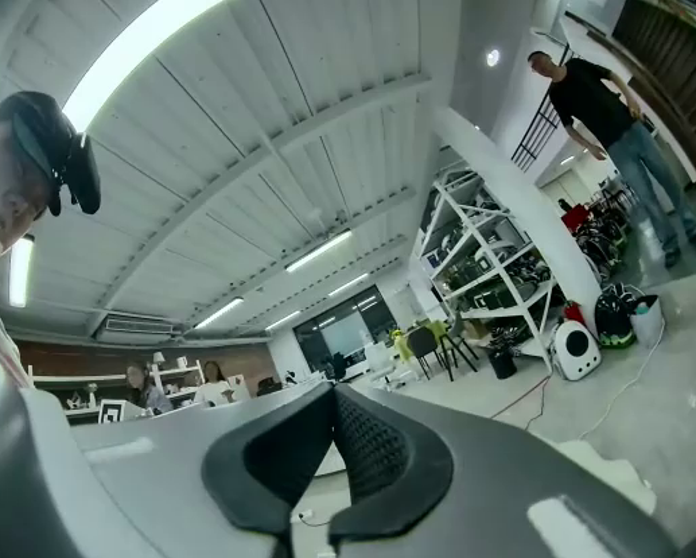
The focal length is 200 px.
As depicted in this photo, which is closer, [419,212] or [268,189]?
[268,189]

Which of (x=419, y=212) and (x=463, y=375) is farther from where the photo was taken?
(x=419, y=212)

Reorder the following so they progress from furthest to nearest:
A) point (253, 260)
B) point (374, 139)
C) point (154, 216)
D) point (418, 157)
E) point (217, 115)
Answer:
point (253, 260) → point (418, 157) → point (374, 139) → point (154, 216) → point (217, 115)

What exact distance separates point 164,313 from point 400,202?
14.763ft

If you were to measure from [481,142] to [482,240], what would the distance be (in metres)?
0.956

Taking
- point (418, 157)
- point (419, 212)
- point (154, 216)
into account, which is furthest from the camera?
point (419, 212)

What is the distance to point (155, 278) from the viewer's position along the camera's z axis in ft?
6.813

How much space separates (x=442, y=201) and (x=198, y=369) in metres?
4.727

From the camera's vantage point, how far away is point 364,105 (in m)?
1.433

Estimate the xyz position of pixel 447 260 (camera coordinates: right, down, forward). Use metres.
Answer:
(1.230, -0.229, 2.389)

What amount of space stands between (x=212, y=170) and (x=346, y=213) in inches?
79.45

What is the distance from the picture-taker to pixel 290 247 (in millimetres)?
3172

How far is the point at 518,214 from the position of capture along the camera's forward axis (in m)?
1.454

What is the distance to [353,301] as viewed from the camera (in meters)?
4.673

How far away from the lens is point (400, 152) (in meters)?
2.418

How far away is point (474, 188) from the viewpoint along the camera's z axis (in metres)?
1.876

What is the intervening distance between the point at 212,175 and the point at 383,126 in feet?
5.926

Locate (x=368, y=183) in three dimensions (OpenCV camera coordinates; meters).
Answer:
(0.289, -1.327, 2.708)

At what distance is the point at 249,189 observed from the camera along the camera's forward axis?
6.144 feet

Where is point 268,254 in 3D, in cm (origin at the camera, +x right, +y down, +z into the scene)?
(-123.6, -39.6, 302.9)

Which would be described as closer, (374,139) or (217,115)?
(217,115)

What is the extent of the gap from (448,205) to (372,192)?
4.258 feet

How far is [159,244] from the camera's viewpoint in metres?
1.533
